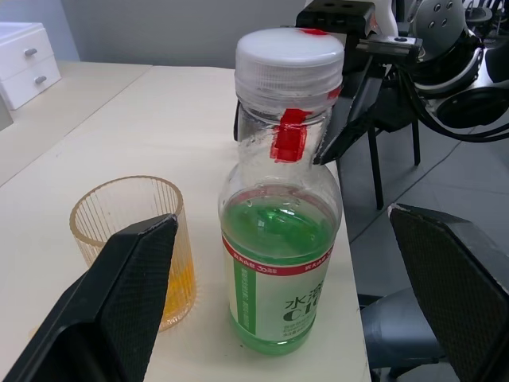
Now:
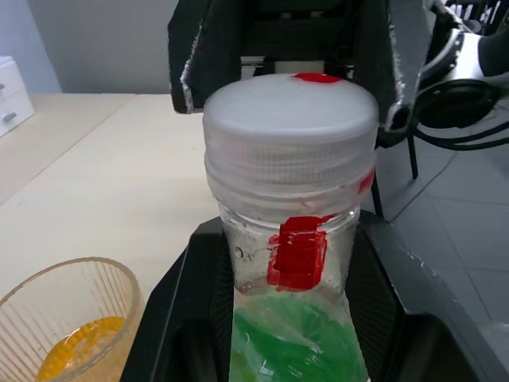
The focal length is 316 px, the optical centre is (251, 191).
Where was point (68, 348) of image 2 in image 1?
hidden
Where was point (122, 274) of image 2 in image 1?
[171, 188]
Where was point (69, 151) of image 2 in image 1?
[97, 112]
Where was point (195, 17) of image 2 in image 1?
moved
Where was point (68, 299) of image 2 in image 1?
[127, 207]
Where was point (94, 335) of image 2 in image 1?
hidden
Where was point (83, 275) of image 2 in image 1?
[140, 189]
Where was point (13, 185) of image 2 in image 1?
[51, 138]
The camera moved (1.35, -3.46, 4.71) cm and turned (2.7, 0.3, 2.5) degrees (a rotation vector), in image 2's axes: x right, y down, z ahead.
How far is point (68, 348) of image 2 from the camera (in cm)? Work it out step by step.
In image 1: hidden, so can't triangulate
Depth by eye ≈ 17.7 cm
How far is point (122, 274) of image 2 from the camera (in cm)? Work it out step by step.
In image 1: (171, 188)
Lens distortion: small
Corrected for the turn = (171, 188) rotated by (-2.7, -0.3, -2.5) degrees = (169, 206)
Shift in y = 206 - 274 = -68 px
Pixels from centre = 206 - 191 = 15 px
Depth = (focal length * move down - pixels from centre * move ahead) / shift = (316 * (-3.46) - 15 * 4.71) / (-68) = (-1093.36 - 70.65) / (-68) = -1164.01 / (-68) = 17.1 cm
